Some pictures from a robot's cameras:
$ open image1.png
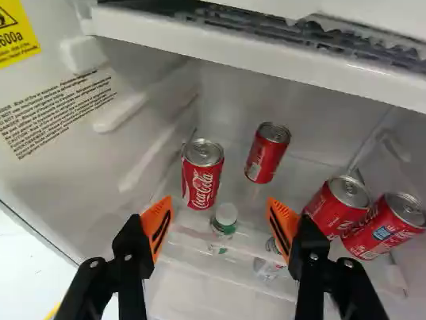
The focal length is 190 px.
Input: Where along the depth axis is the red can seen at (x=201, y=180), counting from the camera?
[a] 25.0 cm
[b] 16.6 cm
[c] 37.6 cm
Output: [a]
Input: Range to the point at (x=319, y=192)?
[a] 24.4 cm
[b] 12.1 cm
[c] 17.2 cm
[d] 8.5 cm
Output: [a]
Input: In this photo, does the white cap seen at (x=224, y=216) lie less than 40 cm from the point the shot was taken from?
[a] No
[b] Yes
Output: [b]
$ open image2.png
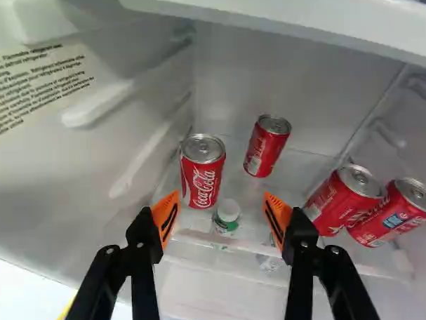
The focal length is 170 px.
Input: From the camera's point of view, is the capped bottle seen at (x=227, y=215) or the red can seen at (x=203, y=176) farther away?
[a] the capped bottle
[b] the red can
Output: [a]
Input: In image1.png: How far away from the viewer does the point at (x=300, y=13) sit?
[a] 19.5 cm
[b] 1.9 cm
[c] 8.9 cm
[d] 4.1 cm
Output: [c]
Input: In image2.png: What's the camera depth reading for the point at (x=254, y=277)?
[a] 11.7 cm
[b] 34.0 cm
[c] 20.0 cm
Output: [b]
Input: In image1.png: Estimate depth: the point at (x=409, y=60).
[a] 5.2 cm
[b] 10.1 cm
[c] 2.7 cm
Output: [b]
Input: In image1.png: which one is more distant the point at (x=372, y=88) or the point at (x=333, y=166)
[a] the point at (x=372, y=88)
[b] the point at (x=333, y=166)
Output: [b]
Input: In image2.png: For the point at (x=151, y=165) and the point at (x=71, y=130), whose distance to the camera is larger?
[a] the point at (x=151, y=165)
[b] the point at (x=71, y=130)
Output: [a]
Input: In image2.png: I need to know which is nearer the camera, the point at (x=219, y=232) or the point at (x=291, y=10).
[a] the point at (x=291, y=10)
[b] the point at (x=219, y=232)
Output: [a]
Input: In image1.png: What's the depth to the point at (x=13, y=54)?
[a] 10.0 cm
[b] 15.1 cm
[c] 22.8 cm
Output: [a]
